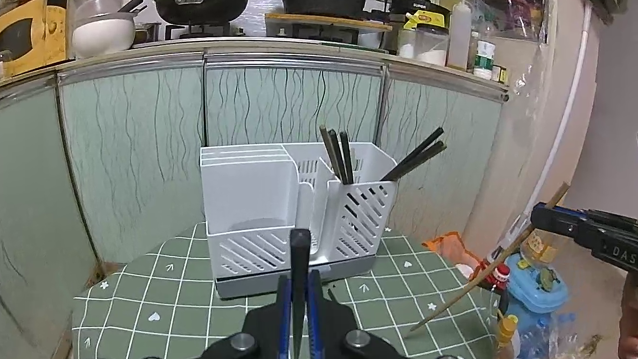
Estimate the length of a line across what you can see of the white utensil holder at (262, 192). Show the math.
Actual span ≈ 23.7 cm
Edges: (207, 219), (389, 213)
Apparent span = √((389 - 207)² + (219 - 213)²) = 182 px
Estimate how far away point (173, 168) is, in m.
0.751
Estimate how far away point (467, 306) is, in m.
0.384
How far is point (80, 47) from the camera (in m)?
0.528
